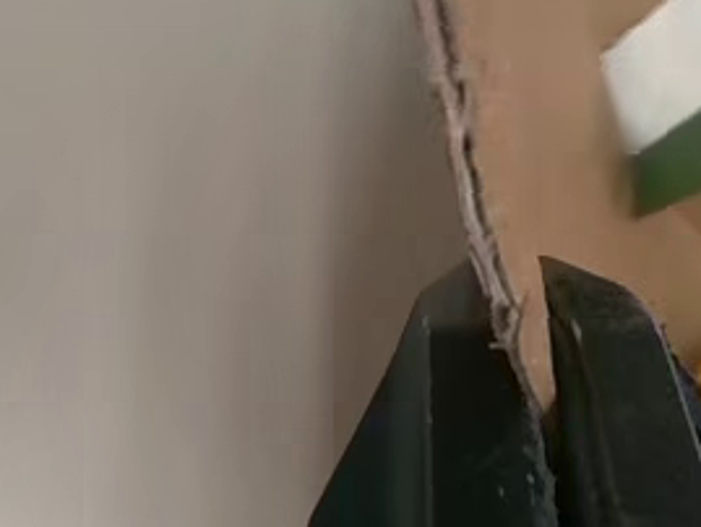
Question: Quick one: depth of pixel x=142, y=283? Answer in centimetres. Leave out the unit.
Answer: 20.1

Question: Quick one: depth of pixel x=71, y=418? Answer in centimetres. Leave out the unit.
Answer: 18.2

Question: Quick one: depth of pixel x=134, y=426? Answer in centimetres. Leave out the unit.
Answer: 18.9

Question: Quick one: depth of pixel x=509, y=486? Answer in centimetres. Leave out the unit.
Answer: 6.3

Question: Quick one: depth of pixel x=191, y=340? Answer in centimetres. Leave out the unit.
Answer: 20.3

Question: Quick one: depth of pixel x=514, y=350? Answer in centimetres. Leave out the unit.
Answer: 7.2

